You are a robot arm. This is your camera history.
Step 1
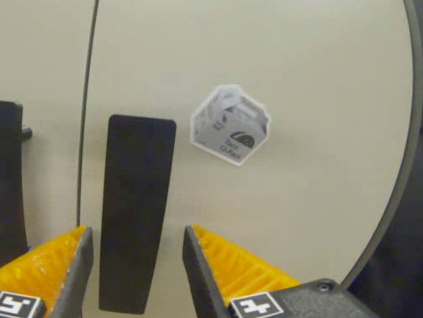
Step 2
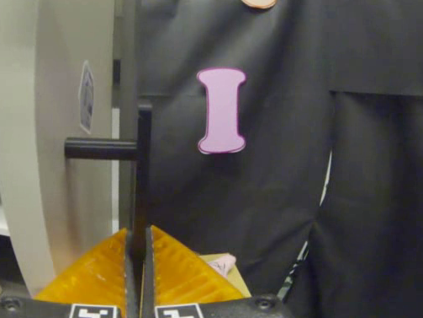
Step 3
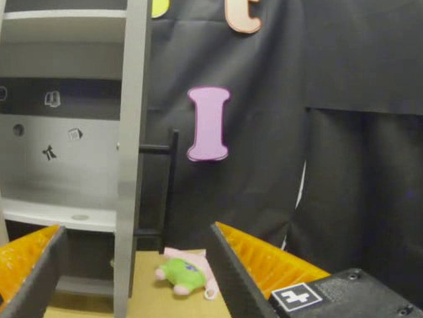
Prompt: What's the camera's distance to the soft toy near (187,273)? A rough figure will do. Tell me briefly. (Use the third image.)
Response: It's about 762 mm away.

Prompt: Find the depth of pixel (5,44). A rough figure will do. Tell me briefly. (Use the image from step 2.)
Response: I'd estimate 56 mm.

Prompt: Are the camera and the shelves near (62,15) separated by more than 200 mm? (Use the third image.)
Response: Yes.

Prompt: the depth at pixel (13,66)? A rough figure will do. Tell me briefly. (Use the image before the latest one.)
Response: The camera is 60 mm from pixel (13,66).

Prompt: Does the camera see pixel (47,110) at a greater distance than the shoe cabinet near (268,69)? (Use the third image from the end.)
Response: No.

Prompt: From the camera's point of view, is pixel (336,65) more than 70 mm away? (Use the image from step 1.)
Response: Yes.

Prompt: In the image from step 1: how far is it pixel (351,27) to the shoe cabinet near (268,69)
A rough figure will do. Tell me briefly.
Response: They're about 88 mm apart.

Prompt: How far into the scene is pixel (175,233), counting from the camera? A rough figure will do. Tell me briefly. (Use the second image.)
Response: That's 994 mm.

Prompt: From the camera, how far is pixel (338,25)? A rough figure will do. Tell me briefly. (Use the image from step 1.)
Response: Close to 158 mm.

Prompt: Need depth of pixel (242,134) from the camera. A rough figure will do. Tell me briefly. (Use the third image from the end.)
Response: The depth is 161 mm.

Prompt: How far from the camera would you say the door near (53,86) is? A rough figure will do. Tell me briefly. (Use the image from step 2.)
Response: It's 84 mm away.

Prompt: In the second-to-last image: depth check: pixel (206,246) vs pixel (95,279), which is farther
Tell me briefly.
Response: That's pixel (206,246).

